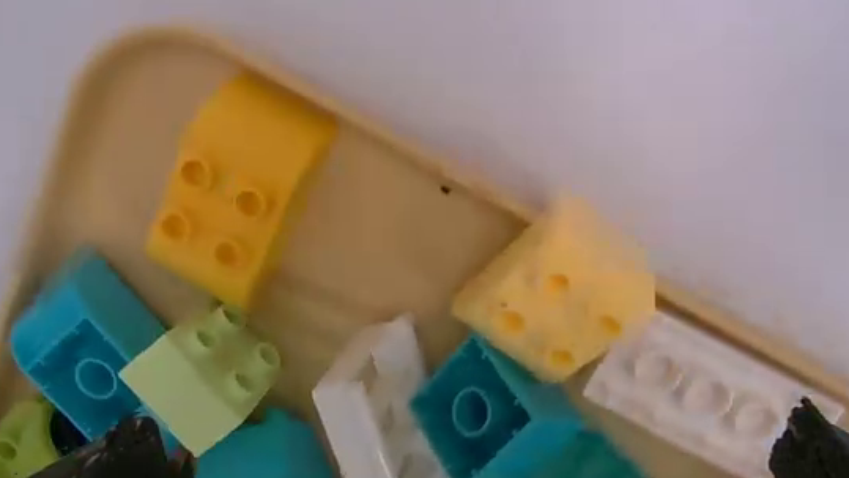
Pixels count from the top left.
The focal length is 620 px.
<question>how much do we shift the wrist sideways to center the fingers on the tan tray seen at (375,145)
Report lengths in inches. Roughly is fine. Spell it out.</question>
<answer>One inch left.</answer>
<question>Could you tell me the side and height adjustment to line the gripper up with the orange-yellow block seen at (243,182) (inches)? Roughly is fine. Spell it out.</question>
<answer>Two inches left, then one inch up.</answer>
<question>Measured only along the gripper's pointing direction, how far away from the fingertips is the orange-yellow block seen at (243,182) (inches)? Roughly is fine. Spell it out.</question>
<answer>Three inches.</answer>
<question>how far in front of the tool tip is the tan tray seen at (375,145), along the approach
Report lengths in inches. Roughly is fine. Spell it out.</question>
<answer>Four inches.</answer>
